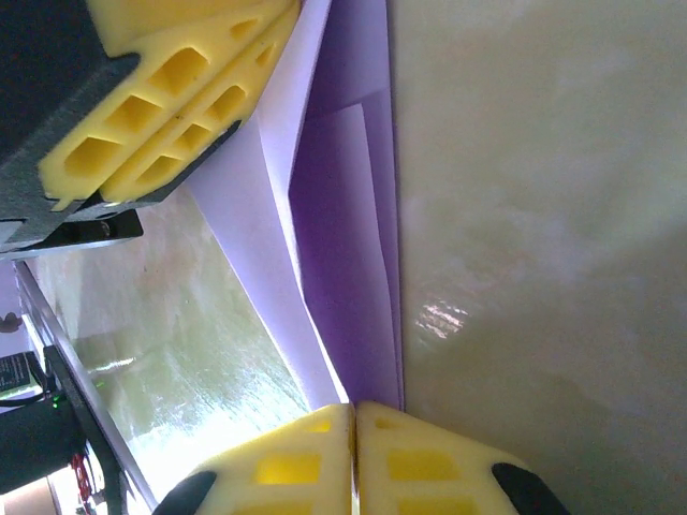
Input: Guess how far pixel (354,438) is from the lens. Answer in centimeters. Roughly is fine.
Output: 8cm.
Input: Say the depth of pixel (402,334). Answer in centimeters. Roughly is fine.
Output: 8cm.
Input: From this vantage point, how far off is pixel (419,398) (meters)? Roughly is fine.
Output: 0.08m.
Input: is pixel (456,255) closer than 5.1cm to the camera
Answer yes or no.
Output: No.
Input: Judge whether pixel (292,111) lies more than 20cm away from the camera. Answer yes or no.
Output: No.
